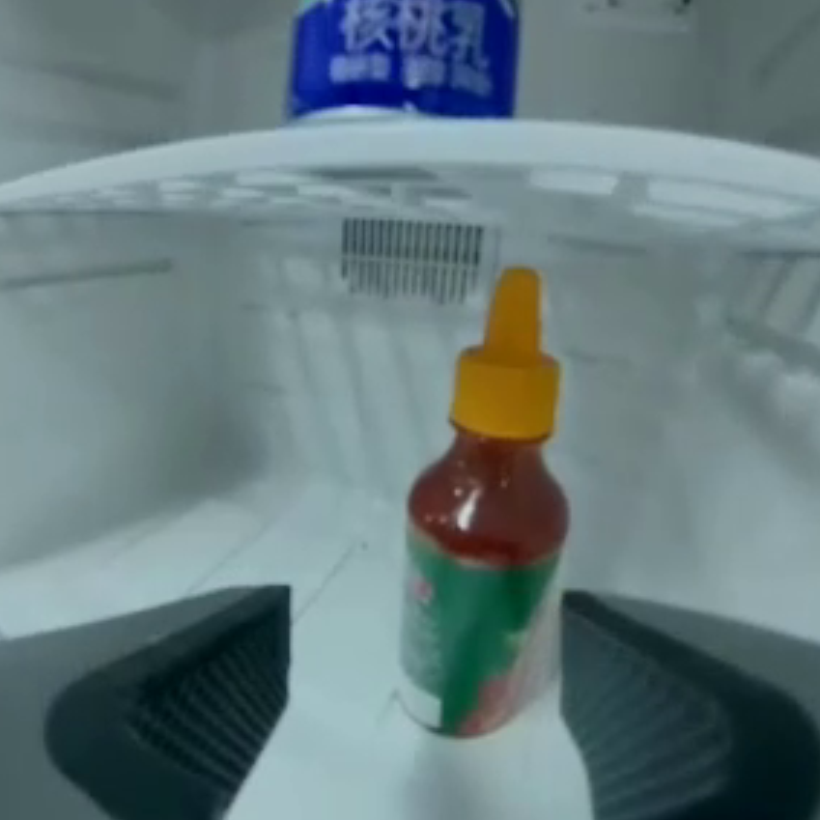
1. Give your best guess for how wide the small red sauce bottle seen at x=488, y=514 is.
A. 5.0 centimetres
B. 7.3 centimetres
A.
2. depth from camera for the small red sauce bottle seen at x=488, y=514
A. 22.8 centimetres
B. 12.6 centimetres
B.
